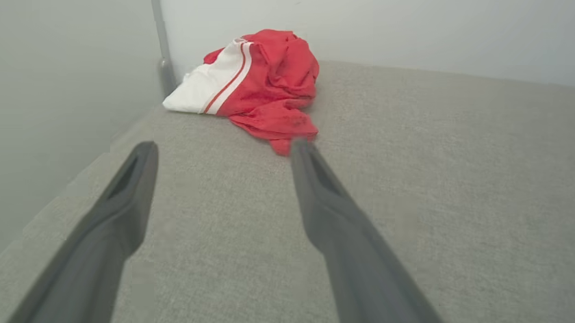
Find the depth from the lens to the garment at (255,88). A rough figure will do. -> Around 338 millimetres
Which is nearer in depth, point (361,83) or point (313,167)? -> Point (313,167)
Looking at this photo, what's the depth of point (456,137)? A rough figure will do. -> Around 329 millimetres
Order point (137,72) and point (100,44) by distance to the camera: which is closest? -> Point (100,44)
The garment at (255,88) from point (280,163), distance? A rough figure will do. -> Around 86 millimetres
